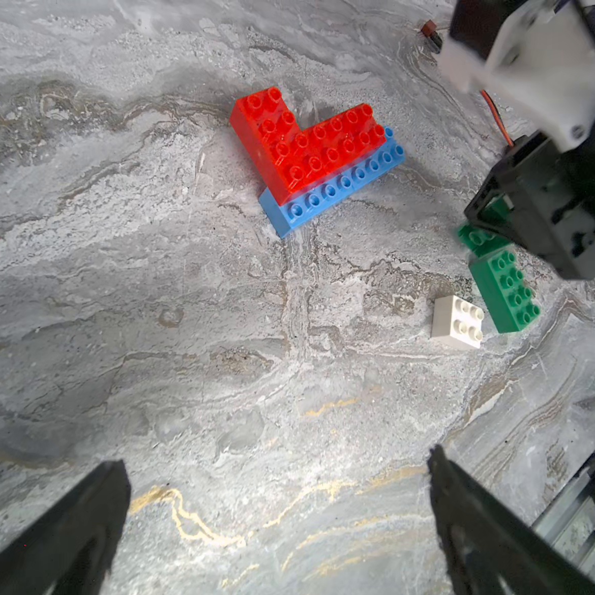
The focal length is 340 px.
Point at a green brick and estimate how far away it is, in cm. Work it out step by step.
Pixel: (498, 278)
Edge pixels: (485, 301), (523, 282)
Size in the image = √((523 - 485)² + (301 - 282)²) = 42 px
Physical size ≈ 3.8 cm
Distance = focal length · physical size / size in the image = 340 · 3.8 / 42 = 30.8 cm
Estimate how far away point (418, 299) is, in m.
0.278
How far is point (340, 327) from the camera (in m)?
0.245
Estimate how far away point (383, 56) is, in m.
0.324
